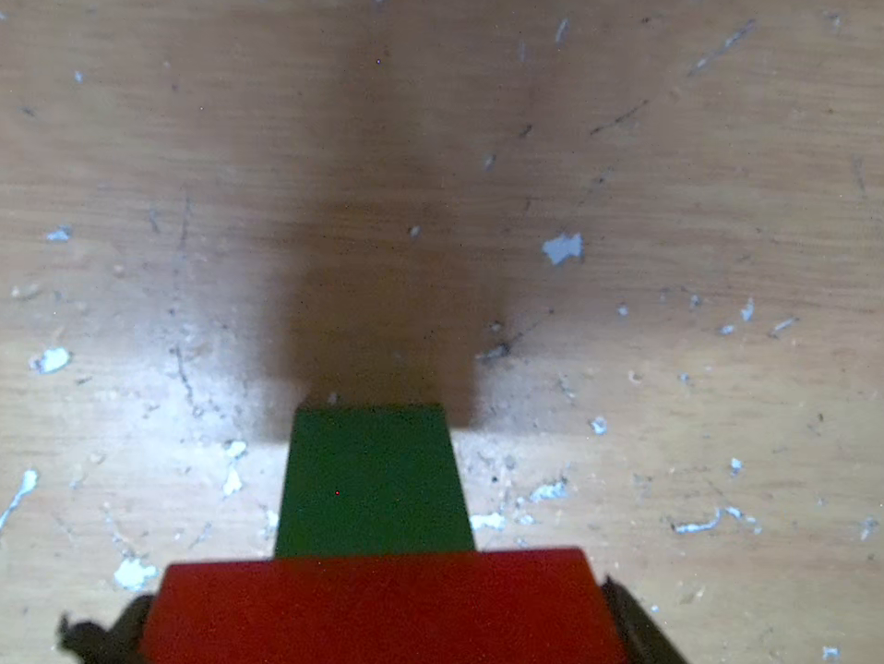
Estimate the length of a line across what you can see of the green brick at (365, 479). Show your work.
Physical size: about 3.2 cm
Edges: (285, 482), (460, 476)
Size in pixels = sqrt((460 - 285)^2 + (482 - 476)^2) = 175 px
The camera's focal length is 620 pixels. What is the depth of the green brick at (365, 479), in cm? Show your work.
Distance = focal length * physical size / size in pixels = 620 * 3.2 / 175 = 11.3 cm
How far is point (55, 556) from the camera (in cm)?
14.1
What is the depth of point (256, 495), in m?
0.14
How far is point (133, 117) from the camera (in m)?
0.11
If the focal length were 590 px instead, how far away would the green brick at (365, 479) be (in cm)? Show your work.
Distance = focal length * physical size / size in pixels = 590 * 3.2 / 175 = 10.8 cm
